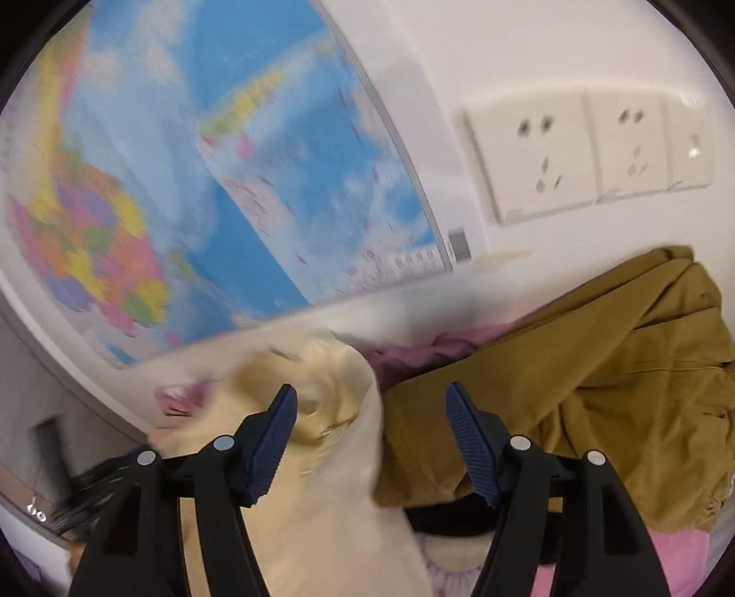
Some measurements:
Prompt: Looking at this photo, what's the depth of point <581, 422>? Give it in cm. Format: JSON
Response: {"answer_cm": 14.0}

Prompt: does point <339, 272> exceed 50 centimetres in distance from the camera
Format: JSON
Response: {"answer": false}

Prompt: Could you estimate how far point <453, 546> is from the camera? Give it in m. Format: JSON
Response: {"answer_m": 0.176}

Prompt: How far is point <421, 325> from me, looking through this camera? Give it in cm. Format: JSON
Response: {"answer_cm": 26.2}

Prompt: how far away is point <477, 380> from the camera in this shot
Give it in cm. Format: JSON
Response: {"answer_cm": 17.5}

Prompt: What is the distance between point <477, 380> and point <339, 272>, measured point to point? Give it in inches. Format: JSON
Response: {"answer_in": 5.4}

